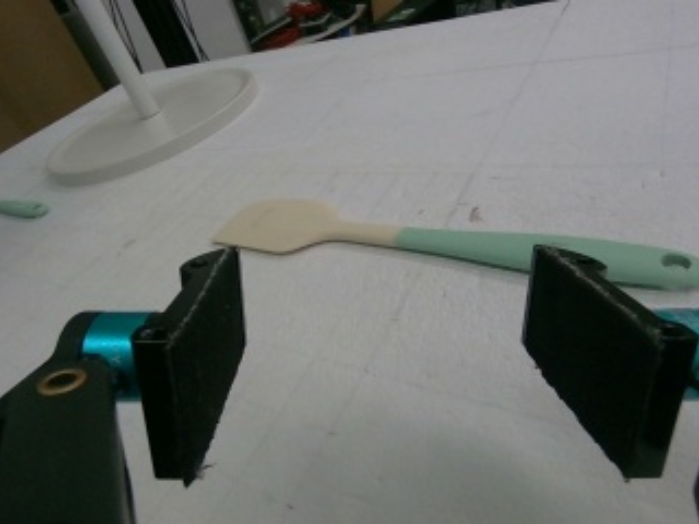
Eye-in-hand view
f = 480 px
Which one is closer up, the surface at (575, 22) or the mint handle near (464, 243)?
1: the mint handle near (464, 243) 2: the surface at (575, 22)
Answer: 1: the mint handle near (464, 243)
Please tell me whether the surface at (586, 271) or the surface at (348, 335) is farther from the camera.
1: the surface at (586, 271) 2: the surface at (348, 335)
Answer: 2: the surface at (348, 335)
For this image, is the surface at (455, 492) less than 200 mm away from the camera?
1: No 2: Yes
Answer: 2: Yes
